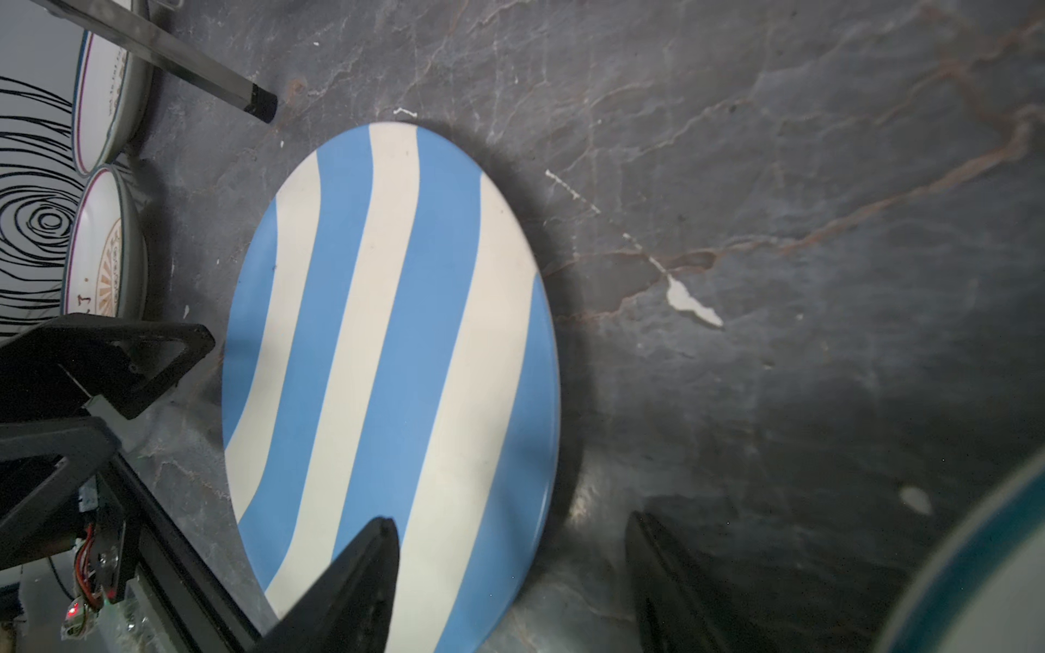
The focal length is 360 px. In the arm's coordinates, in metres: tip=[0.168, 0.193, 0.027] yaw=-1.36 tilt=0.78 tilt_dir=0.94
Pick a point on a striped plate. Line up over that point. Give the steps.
Striped plate: pixel (389, 377)
Spot straight below the gripper: (530, 515)
Error right in the picture ~ -0.063 m
Error up in the picture ~ 0.036 m
Picture right, in the arm's axes = (cos(yaw), sin(yaw)) = (cos(-1.36), sin(-1.36)) = (0.209, -0.978)
Picture up, in the arm's axes = (-sin(yaw), cos(yaw)) = (0.978, 0.209)
Move = error right * picture right + error up * picture up = -0.063 * (0.209, -0.978) + 0.036 * (0.978, 0.209) = (0.022, 0.069) m
New position = tip + move = (0.168, 0.193) + (0.022, 0.069) = (0.190, 0.262) m
Distance to move = sqrt(0.022**2 + 0.069**2) = 0.072 m
Lined up already (within 0.02 m)? 0.072 >= 0.02, so no
